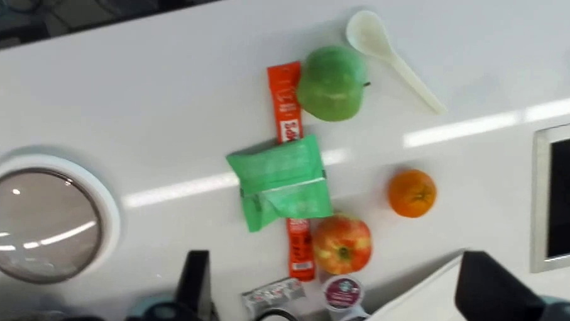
What's the grasp width for the green apple at x=332, y=69 in cm? Use a full sentence.
The true width of the green apple at x=332, y=69 is 6.0 cm.
Give me the width of the green packet at x=279, y=172, please. I need it in cm. Use a full sentence.
The green packet at x=279, y=172 is roughly 9.4 cm across.
